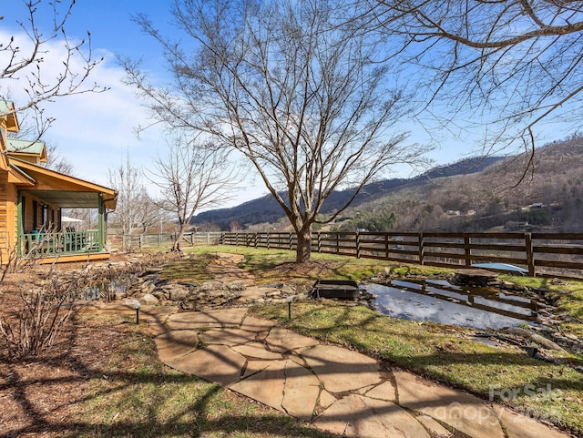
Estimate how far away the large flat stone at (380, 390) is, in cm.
220.9
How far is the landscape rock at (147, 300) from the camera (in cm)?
514.1
